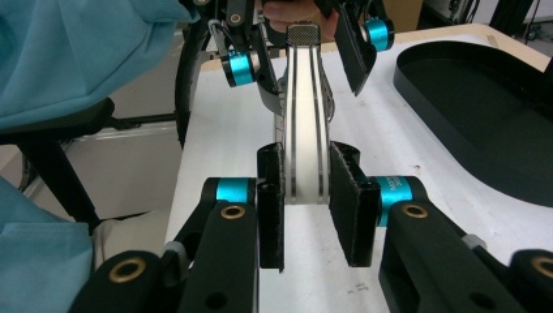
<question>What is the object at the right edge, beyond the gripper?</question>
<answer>a black tray with rounded ends</answer>
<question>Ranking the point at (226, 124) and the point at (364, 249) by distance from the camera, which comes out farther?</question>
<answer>It would be the point at (226, 124).</answer>
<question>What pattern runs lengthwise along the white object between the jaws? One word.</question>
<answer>stripes</answer>
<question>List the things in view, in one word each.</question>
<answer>gripper, tray, table, hand, chair, clothing</answer>
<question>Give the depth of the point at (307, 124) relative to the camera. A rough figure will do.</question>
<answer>Close to 10 centimetres.</answer>
